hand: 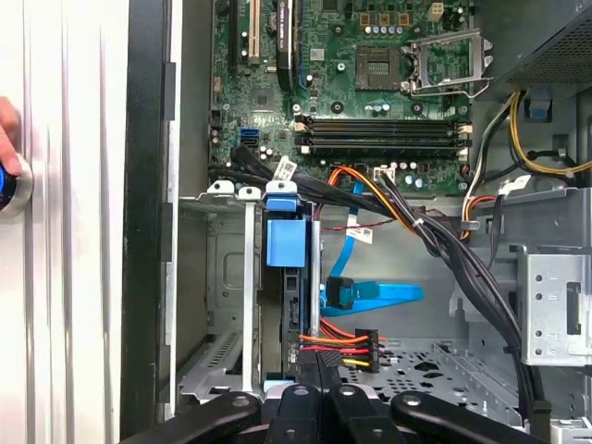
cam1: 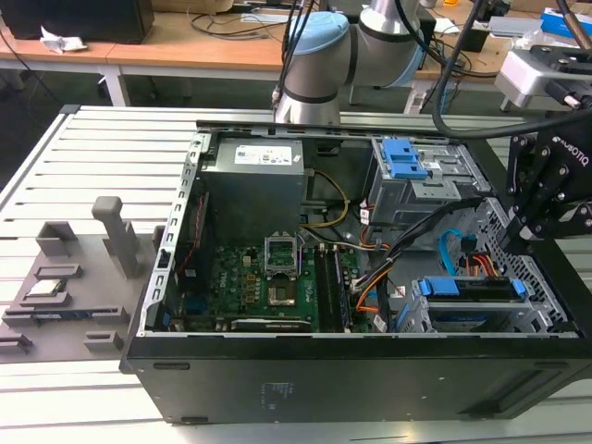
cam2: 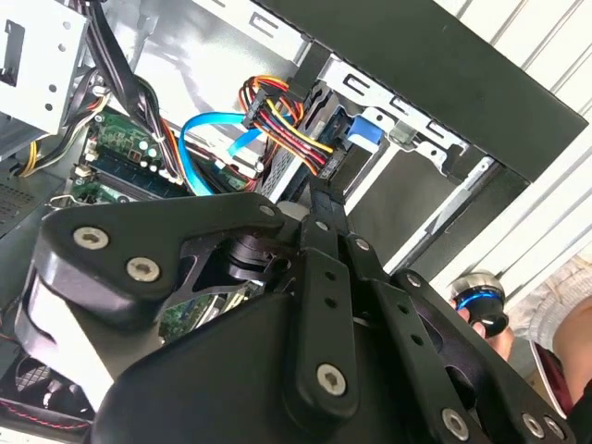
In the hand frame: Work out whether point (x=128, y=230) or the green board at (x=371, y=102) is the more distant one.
green board at (x=371, y=102)
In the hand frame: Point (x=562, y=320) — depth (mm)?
199
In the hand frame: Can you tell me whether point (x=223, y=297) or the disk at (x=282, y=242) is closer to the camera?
disk at (x=282, y=242)
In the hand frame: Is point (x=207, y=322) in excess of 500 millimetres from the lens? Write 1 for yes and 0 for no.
0
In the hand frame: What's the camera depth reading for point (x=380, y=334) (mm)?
361
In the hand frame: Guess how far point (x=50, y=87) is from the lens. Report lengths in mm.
374
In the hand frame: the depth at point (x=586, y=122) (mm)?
346
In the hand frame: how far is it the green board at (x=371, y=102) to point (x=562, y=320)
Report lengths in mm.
239
